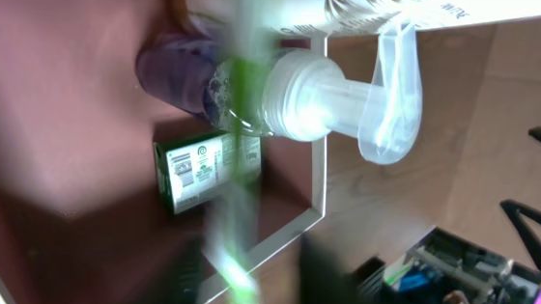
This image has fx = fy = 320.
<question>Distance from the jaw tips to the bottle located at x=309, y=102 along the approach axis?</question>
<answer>Close to 0.060 meters.</answer>
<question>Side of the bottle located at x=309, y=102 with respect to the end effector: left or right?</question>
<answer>Right for the bottle located at x=309, y=102.</answer>
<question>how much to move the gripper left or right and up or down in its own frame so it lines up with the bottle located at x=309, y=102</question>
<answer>Go 0.030 meters right and 0.025 meters up.</answer>
